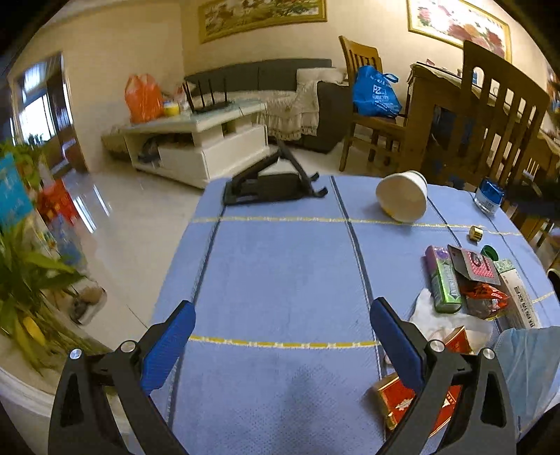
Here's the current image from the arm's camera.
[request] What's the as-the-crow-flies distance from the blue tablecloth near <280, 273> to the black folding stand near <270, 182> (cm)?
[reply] about 16.7 cm
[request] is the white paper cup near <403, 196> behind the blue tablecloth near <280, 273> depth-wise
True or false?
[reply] true
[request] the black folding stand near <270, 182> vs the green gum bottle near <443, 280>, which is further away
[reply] the black folding stand
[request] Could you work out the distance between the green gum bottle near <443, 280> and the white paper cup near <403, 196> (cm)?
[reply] about 12.5 cm
